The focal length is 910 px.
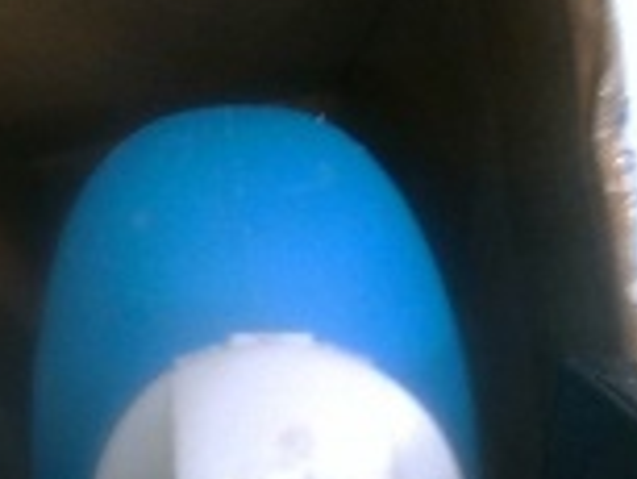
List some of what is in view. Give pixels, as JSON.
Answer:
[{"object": "blue bottle", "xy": [239, 343]}]

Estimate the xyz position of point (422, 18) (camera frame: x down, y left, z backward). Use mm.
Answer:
(-37, -17, -164)

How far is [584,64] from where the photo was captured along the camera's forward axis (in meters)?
0.112

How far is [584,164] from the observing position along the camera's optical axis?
0.114 metres

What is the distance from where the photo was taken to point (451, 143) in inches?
6.17

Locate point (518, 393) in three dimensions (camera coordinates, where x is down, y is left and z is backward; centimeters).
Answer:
(2.1, -2.7, -12.8)

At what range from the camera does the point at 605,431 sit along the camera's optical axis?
0.088 metres

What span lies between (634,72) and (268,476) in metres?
0.255

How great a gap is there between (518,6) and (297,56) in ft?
0.256

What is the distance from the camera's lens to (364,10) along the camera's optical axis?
17.9cm

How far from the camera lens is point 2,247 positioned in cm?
18.6

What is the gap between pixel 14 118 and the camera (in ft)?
0.623

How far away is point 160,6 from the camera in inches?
5.87
